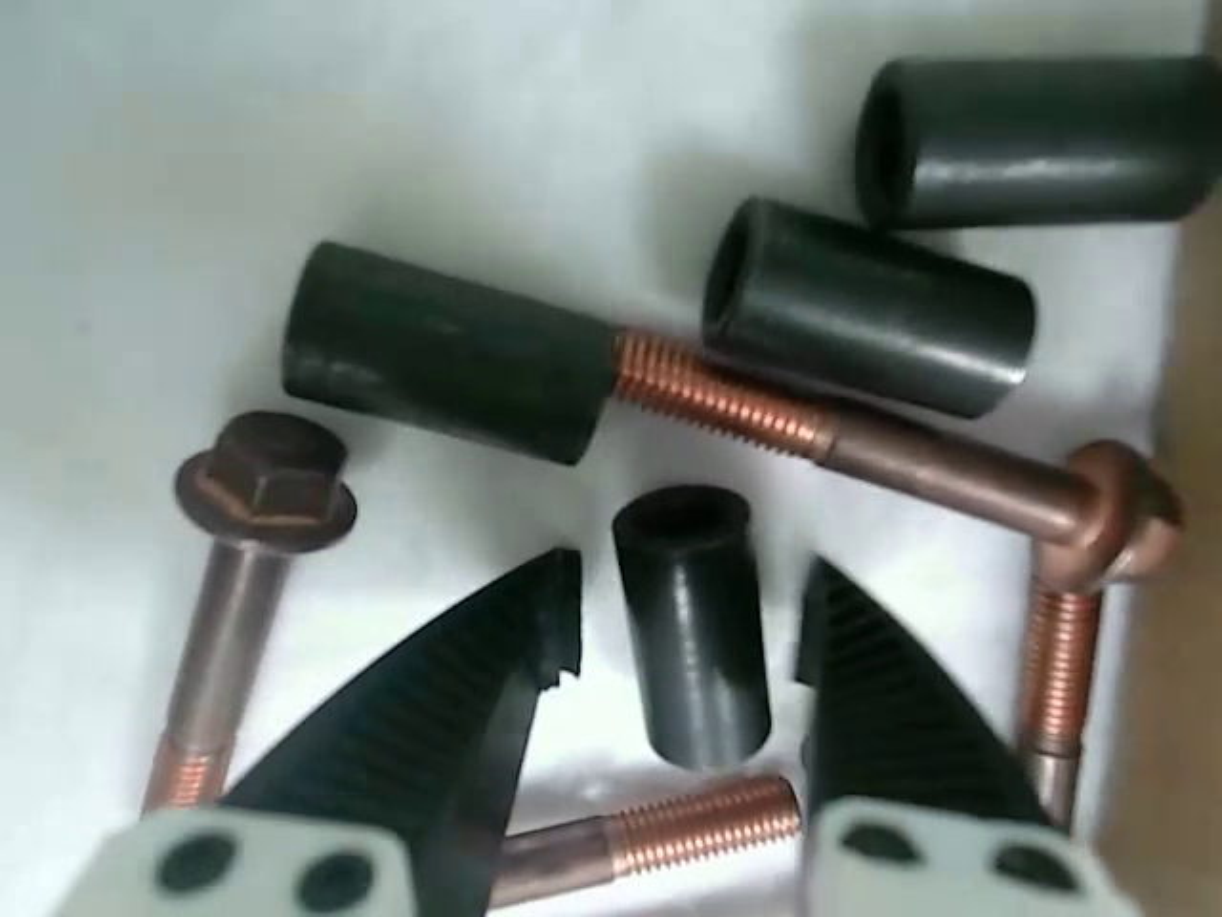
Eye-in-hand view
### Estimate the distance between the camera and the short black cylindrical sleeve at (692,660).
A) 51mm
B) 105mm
B

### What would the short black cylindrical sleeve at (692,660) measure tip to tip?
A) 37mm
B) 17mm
A

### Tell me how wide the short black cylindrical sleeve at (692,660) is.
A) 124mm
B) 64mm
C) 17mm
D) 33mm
C

